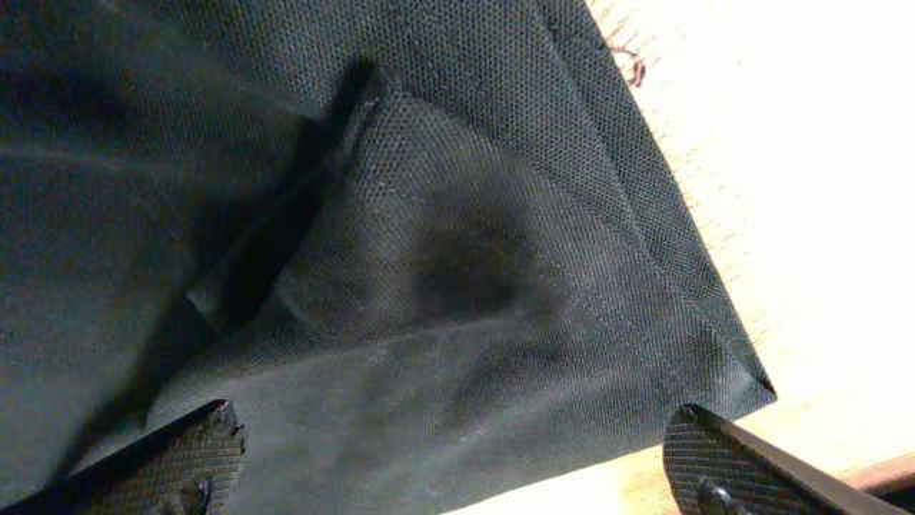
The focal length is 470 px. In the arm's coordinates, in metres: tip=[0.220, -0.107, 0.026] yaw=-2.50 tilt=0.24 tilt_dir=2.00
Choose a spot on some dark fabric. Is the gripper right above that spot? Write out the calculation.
Dark fabric: at (348, 228)
Spot straight below the gripper: (459, 328)
Error right in the picture ≈ -0.024 m
Error up in the picture ≈ 0.030 m
Picture right, in the arm's axes = (cos(yaw), sin(yaw)) = (cos(-2.50), sin(-2.50)) = (-0.801, -0.598)
Picture up, in the arm's axes = (-sin(yaw), cos(yaw)) = (0.598, -0.801)
Move = error right · picture right + error up · picture up = -0.024 · (-0.801, -0.598) + 0.030 · (0.598, -0.801) = (0.037, -0.010) m
New position = tip + move = (0.220, -0.107) + (0.037, -0.010) = (0.257, -0.117) m
Distance to move = √(0.037² + (-0.010)²) = 0.038 m
Lined up (within 0.02 m)? 0.038 ≥ 0.02, so no
